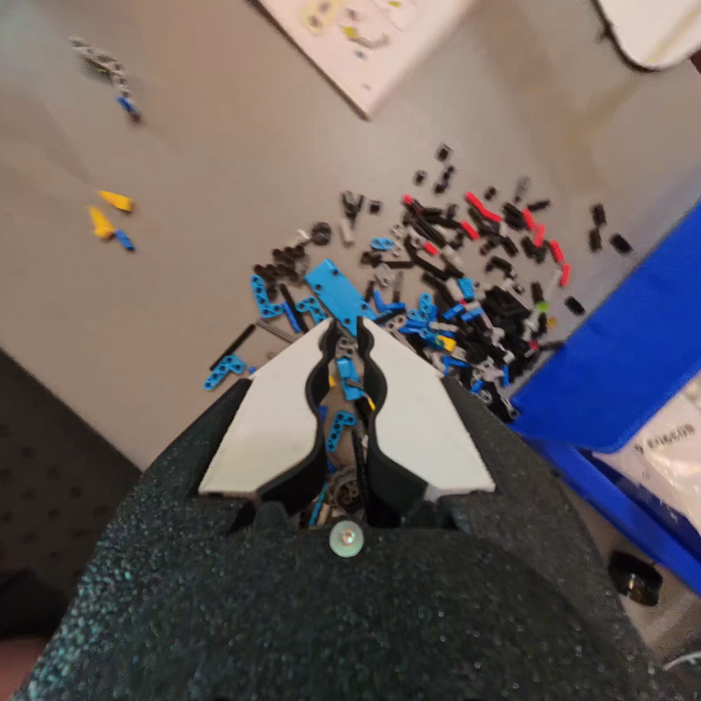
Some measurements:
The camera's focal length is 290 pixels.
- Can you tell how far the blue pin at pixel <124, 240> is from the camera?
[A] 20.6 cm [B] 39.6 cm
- A
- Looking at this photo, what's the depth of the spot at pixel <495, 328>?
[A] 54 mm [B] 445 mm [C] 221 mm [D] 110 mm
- C
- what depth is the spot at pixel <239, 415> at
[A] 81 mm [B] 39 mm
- A
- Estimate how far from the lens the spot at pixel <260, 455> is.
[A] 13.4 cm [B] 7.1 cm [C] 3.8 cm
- B
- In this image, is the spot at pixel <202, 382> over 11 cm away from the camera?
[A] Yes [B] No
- A
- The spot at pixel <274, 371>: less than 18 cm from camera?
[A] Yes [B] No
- A
